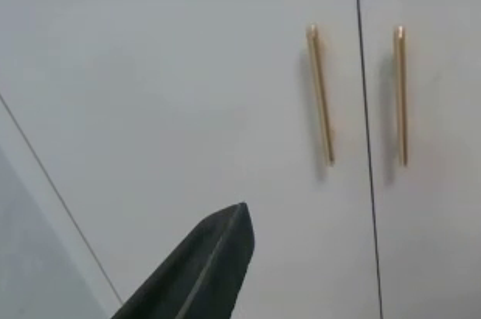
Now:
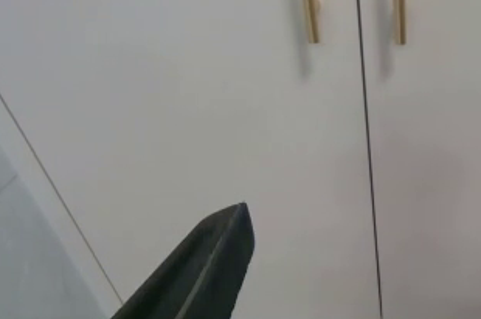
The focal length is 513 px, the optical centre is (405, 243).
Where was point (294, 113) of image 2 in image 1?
[309, 210]
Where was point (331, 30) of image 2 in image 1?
[342, 149]
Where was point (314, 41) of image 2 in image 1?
[328, 162]
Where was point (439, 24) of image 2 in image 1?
[434, 145]
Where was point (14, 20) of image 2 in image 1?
[72, 140]
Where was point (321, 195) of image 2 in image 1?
[332, 272]
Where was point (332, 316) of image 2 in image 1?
out of view
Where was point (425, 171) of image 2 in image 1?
[423, 254]
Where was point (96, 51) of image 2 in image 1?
[140, 163]
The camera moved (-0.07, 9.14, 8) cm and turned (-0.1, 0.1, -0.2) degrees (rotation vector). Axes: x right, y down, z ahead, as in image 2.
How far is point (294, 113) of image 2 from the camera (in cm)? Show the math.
Match in image 1: (309, 210)
Lens distortion: small
With the camera's turn undone = (309, 210) rotated by (0.1, -0.1, 0.2) degrees = (308, 209)
Parallax in y = 209 − 113 = 96 px
Pixels from centre = 209 − 243 = -34 px
Depth = (focal length × move down − pixels from centre × move ahead) / parallax = (513 × 9.14 − (-34) × 8) / 96 = (4688.82 − (-272)) / 96 = 4960.82 / 96 = 51.7 cm
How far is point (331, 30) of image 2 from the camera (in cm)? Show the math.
Match in image 1: (342, 149)
Lens distortion: small
With the camera's turn undone = (342, 149) rotated by (0.1, -0.1, 0.2) degrees = (341, 148)
Parallax in y = 148 − 30 = 118 px
Pixels from centre = 148 − 243 = -95 px
Depth = (focal length × move down − pixels from centre × move ahead) / parallax = (513 × 9.14 − (-95) × 8) / 118 = (4688.82 − (-760)) / 118 = 5448.82 / 118 = 46.2 cm
